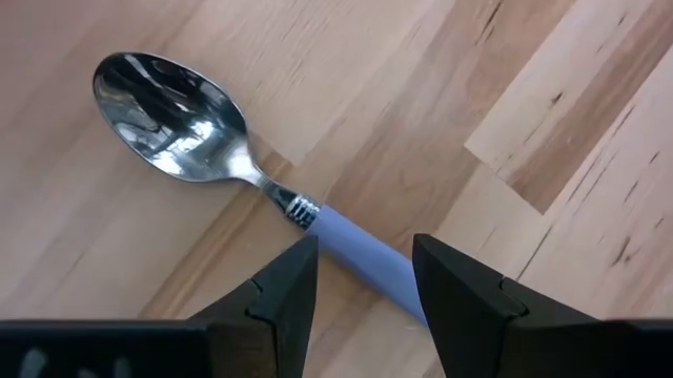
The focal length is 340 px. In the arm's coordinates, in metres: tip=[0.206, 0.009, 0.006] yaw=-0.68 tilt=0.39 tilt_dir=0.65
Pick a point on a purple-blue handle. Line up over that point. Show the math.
Purple-blue handle: pixel (380, 264)
Where the gripper would land: (363, 246)
Offset right in the image ≈ 0.006 m
Offset up in the image ≈ -0.006 m
Image right, in the arm's axes = (cos(yaw), sin(yaw)) = (cos(-0.68), sin(-0.68)) = (0.778, -0.629)
Image up, in the arm's axes = (-sin(yaw), cos(yaw)) = (0.629, 0.778)
Move = offset right * image right + offset up * image up = 0.006 * (0.778, -0.629) + (-0.006) * (0.629, 0.778) = (0.001, -0.008) m
Goal = tip + move = (0.206, 0.009) + (0.001, -0.008) = (0.207, 0.001) m
Length of the move = sqrt(0.001^2 + (-0.008)^2) = 0.008 m
Already lined up (within 0.02 m)? 0.008 < 0.02, so yes
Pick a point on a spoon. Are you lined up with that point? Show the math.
Spoon: pixel (171, 114)
Where the gripper would land: (363, 246)
Offset right in the image ≈ -0.065 m
Offset up in the image ≈ 0.045 m
Image right, in the arm's axes = (cos(yaw), sin(yaw)) = (cos(-0.68), sin(-0.68)) = (0.778, -0.629)
Image up, in the arm's axes = (-sin(yaw), cos(yaw)) = (0.629, 0.778)
Move = offset right * image right + offset up * image up = -0.065 * (0.778, -0.629) + 0.045 * (0.629, 0.778) = (-0.022, 0.076) m
Goal = tip + move = (0.206, 0.009) + (-0.022, 0.076) = (0.184, 0.085) m
Length of the move = sqrt((-0.022)^2 + 0.076^2) = 0.079 m
Lined up (within 0.02 m)? 0.079 >= 0.02, so no
